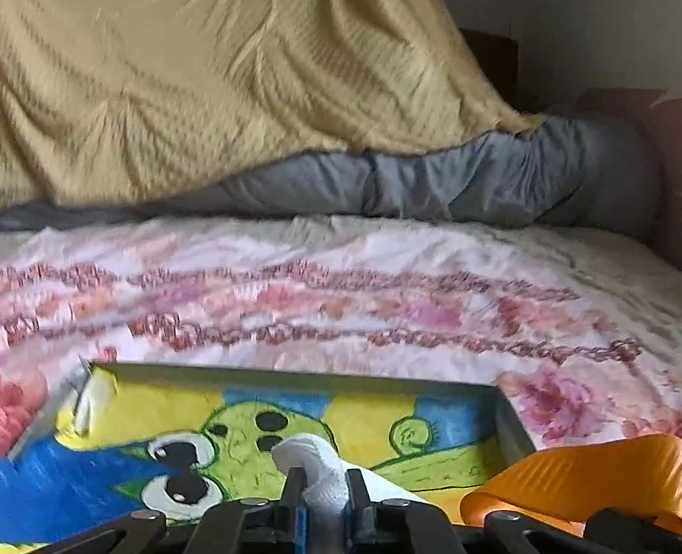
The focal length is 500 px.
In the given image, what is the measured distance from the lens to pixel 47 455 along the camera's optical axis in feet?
0.983

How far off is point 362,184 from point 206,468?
0.743m

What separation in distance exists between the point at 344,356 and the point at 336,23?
96.1 centimetres

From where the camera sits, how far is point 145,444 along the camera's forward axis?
0.343 metres

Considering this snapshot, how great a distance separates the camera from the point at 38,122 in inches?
35.33

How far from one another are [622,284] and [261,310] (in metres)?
0.601

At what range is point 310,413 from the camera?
0.386m

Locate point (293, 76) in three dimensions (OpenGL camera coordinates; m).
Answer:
(-0.103, 0.455, -1.062)

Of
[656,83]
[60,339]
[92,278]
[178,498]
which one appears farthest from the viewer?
[656,83]

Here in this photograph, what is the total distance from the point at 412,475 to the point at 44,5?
129.8 centimetres

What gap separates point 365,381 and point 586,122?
1.006 meters

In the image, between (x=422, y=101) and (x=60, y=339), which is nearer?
(x=60, y=339)

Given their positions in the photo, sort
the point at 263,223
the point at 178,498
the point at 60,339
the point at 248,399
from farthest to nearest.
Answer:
the point at 263,223, the point at 60,339, the point at 248,399, the point at 178,498

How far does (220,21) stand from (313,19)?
22.9cm

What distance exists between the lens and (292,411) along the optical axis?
387mm

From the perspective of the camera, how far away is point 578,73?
1.347 m

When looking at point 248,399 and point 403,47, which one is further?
point 403,47

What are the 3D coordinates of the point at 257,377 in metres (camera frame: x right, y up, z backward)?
(-0.069, -0.082, -0.404)

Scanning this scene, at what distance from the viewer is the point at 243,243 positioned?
2.580 ft

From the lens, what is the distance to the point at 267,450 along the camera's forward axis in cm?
34.9

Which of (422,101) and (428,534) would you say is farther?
(422,101)

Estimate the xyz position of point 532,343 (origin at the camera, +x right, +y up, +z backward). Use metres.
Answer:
(0.221, -0.071, -0.545)

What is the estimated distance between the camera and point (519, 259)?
0.820 metres
